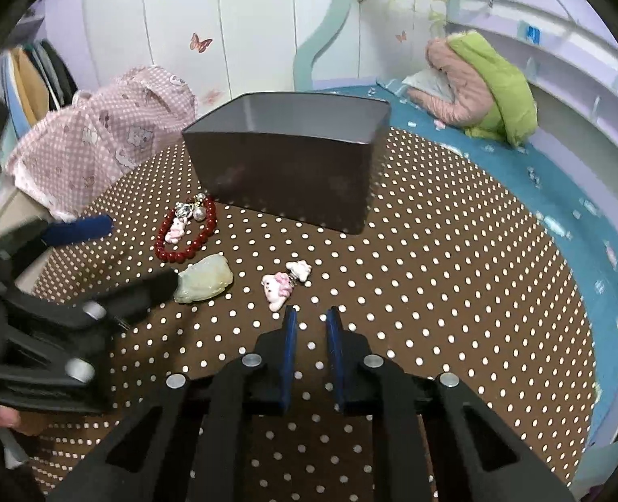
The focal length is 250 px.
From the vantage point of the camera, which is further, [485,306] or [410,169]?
[410,169]

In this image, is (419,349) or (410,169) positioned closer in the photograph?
(419,349)

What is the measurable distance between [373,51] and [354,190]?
162.9 cm

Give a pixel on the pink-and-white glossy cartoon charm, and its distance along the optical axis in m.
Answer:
(279, 289), 0.139 m

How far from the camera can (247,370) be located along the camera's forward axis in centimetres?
6.7

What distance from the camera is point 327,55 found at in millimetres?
1126

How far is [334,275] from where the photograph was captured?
0.15 m

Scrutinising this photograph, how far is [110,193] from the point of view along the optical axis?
24.8 cm

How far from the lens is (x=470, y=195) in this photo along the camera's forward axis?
0.631 ft

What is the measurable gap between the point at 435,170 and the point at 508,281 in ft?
0.44

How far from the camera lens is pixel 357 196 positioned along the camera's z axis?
0.15 m

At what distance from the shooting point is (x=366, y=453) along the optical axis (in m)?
0.08

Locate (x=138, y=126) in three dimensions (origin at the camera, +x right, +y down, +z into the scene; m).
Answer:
(-0.600, -0.437, 0.638)

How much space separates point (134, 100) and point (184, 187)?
0.81 meters

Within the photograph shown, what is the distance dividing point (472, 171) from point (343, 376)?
258 millimetres

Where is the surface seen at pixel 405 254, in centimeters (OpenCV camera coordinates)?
(6.4, 0.2, 15.6)

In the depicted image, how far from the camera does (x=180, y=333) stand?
129mm
